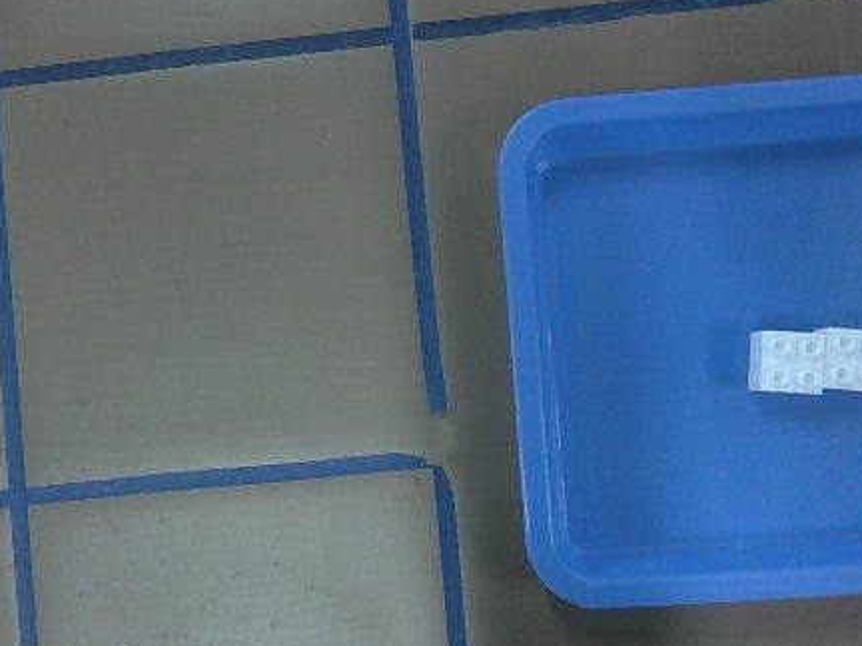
Taking x to grow rightward, would the offset dx = x_object - x_centre for the block at (785, 363) be negative or positive? Answer: positive
Should a centred tool travel away from or towards the right side of the frame to grab the blue tray at (687, 220)? Answer: towards
To keep the blue tray at (687, 220) in view, which half of the photo should you cover, the right or left? Answer: left
